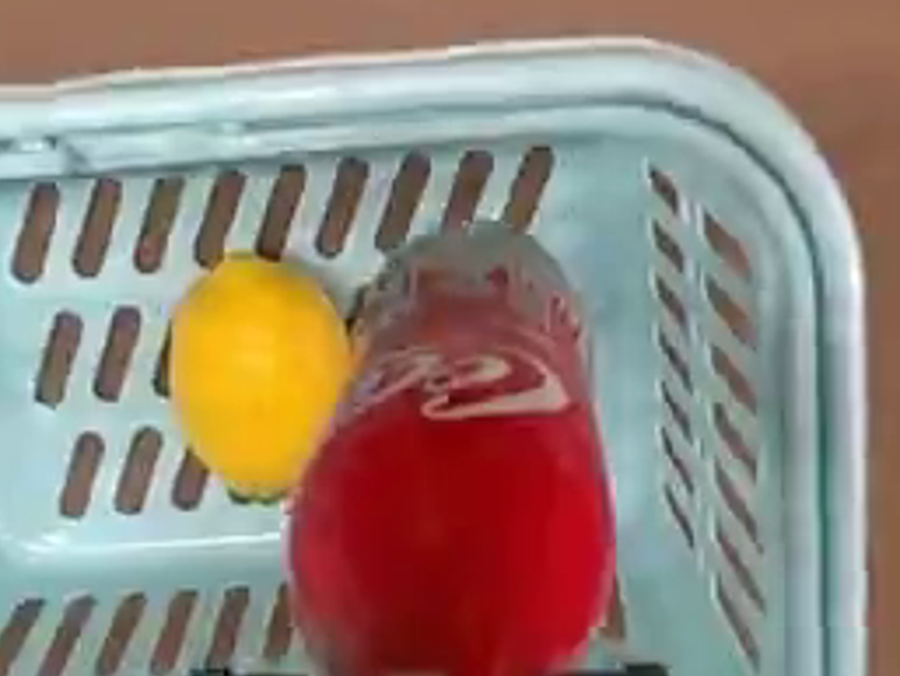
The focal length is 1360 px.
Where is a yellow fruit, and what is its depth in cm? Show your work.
Location: (260, 341)
Endpoints: (205, 459), (299, 271)
Apparent size = sqrt((299 - 205)**2 + (459 - 271)**2) = 210 px
Real size ~ 7.0 cm
Depth = focal length * real size / apparent size = 1360 * 7.0 / 210 = 45.3 cm
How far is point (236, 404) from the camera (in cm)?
44.3
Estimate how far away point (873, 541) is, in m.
0.525
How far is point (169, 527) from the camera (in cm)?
51.6
